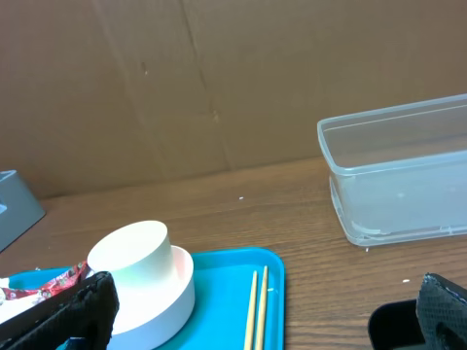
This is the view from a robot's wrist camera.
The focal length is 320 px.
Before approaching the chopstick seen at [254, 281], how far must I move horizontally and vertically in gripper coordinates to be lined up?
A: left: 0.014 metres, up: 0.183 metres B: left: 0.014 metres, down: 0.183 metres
B
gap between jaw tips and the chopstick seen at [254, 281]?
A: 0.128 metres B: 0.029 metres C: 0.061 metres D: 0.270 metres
D
